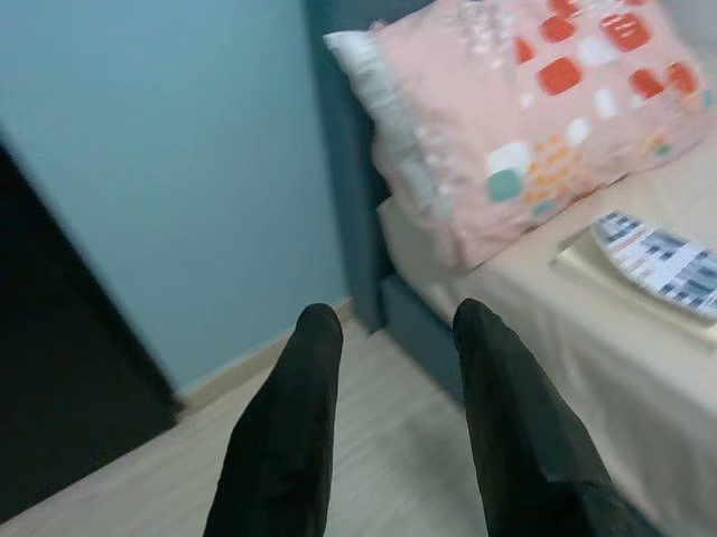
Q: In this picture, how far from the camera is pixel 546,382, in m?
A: Somewhere near 0.076 meters.
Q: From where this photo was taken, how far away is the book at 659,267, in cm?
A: It's roughly 57.7 centimeters from the lens.
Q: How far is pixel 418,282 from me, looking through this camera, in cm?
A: 80.1 centimeters from the camera.
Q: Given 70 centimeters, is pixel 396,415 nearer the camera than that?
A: No.
